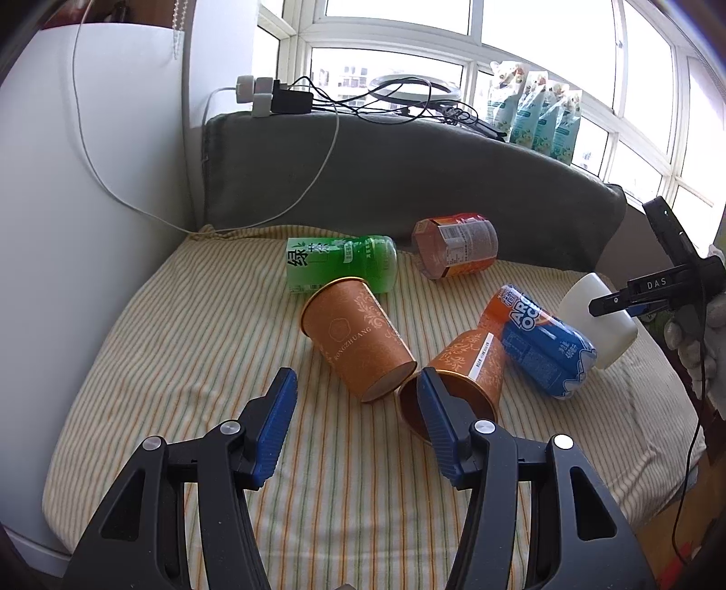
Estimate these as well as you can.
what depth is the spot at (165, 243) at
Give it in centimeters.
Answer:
About 38.1 centimetres.
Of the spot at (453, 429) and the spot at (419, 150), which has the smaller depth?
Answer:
The spot at (453, 429).
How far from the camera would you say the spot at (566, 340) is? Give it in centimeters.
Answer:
About 19.8 centimetres.
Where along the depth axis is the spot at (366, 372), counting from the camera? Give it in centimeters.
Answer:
About 18.7 centimetres.
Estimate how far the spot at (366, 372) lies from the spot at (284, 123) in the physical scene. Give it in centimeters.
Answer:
About 37.9 centimetres.
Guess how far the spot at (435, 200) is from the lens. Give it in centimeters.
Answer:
About 41.2 centimetres.
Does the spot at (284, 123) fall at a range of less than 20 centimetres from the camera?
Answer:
No.
